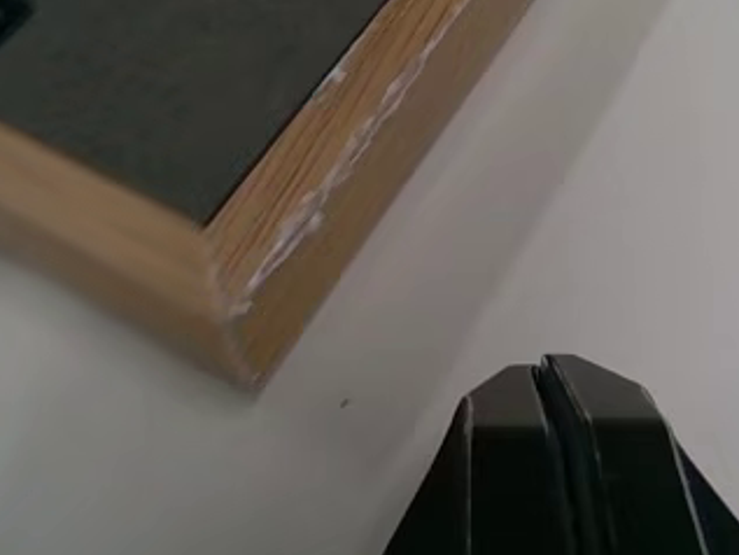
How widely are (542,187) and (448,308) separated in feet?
0.08

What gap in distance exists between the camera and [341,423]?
4.44 inches

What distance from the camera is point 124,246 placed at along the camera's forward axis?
10.3 centimetres

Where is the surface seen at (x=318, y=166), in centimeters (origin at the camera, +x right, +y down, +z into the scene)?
(-0.6, -1.2, 10.5)

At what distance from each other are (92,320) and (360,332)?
0.112ft

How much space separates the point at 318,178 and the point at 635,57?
6.1 centimetres

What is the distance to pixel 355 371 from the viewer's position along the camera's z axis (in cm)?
11.6

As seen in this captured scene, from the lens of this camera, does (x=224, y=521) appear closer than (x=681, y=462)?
No

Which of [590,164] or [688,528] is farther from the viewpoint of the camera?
[590,164]

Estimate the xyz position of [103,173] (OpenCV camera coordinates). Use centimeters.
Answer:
(-2.9, -1.1, 10.6)

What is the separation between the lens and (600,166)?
12.8cm

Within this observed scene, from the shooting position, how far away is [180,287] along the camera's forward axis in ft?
0.33

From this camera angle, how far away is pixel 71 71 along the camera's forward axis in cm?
11.4

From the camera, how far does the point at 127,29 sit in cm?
11.7

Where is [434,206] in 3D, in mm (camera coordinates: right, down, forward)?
(9, -10, 127)

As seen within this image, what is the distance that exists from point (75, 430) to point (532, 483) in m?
0.07

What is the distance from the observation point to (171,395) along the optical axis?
11.7 cm

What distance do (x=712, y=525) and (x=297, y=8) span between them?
0.08 meters

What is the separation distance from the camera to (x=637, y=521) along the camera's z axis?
0.211ft

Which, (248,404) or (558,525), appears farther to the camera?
(248,404)

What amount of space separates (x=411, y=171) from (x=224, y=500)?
1.92 inches
